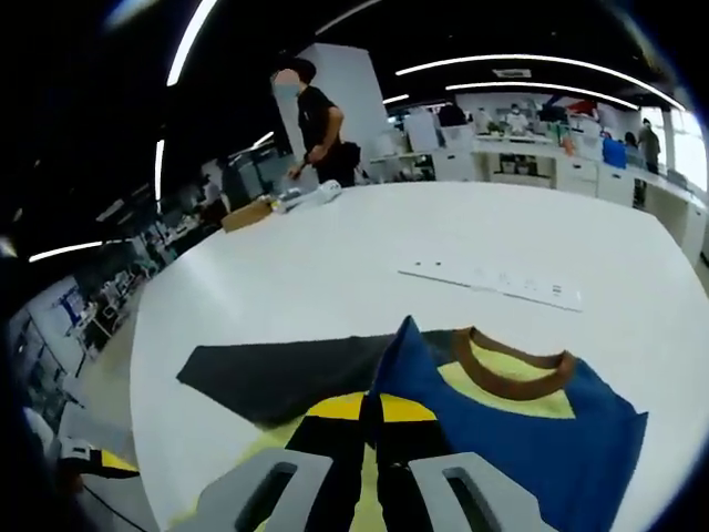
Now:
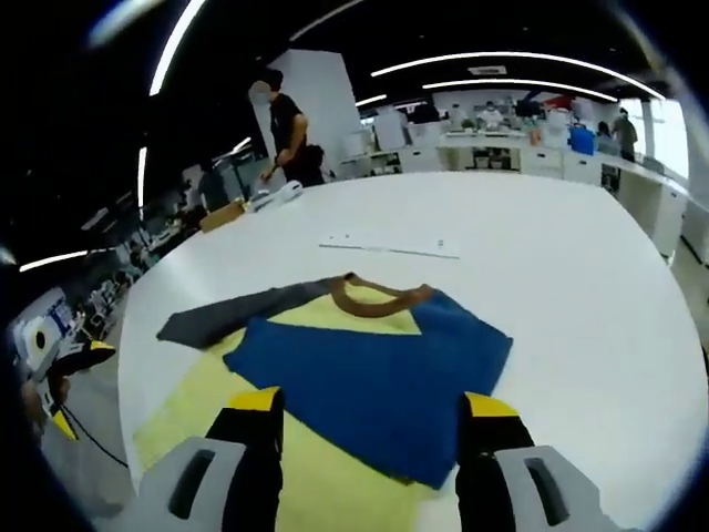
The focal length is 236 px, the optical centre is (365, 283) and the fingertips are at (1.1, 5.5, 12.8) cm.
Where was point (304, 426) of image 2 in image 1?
out of view
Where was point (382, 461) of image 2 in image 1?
out of view
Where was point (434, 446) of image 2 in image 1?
out of view
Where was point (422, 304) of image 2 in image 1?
[571, 379]
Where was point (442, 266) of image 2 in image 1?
[562, 319]
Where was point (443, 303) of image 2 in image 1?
[586, 376]
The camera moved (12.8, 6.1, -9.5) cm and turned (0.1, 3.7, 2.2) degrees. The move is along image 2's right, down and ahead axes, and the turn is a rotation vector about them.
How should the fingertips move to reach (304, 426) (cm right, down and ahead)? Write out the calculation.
Match in image 1: out of view, so can't triangulate
Depth ≈ 17.5 cm
Right of the camera ≈ -5.4 cm
Down from the camera ≈ 12.6 cm
Offset = (right, down, depth) - fingertips = (-5.4, 12.6, 17.5) - (1.1, 5.5, 12.8) = (-6.5, 7.1, 4.7) cm
Is that point where the fingertips would close? no
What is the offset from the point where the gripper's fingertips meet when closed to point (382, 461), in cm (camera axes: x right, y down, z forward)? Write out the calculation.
Match in image 1: out of view, so can't triangulate
Depth ≈ 13.5 cm
Right of the camera ≈ 1.3 cm
Down from the camera ≈ 13.0 cm
Offset = (right, down, depth) - fingertips = (1.3, 13.0, 13.5) - (1.1, 5.5, 12.8) = (0.2, 7.5, 0.7) cm
Is that point where the fingertips would close? no
